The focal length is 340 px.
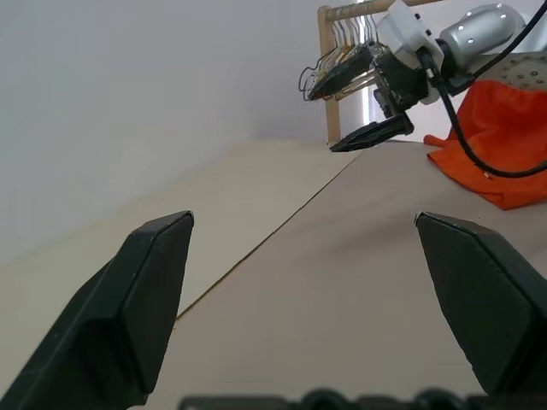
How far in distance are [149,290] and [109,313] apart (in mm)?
10

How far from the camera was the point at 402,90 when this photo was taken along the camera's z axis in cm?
32.6

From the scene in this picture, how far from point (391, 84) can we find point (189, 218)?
0.944 ft

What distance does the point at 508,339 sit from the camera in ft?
0.21

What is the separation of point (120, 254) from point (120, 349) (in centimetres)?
1.9

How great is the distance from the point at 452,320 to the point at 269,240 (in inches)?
16.68

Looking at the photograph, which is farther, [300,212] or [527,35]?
[300,212]

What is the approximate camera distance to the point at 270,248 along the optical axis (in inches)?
18.96

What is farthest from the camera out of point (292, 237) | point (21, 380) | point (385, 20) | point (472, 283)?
point (292, 237)

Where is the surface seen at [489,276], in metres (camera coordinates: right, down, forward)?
(0.046, 0.015, 0.070)

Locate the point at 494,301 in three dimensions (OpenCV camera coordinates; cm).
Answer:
(4.6, 2.0, 6.9)

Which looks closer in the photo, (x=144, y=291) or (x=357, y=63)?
(x=144, y=291)

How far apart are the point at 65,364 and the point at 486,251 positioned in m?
0.08

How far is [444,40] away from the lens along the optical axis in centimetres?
33.4

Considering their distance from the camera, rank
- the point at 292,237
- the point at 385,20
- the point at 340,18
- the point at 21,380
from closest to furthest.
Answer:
the point at 21,380
the point at 385,20
the point at 292,237
the point at 340,18

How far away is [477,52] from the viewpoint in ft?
1.08

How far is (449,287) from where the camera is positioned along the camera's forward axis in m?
0.09

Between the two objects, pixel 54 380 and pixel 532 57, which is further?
pixel 532 57

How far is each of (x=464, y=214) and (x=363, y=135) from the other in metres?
0.23

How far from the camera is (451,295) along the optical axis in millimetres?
84

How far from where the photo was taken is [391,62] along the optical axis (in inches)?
12.22

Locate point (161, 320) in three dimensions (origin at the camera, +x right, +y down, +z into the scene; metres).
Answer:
(-0.025, 0.026, 0.075)

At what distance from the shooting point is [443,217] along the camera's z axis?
0.09 meters
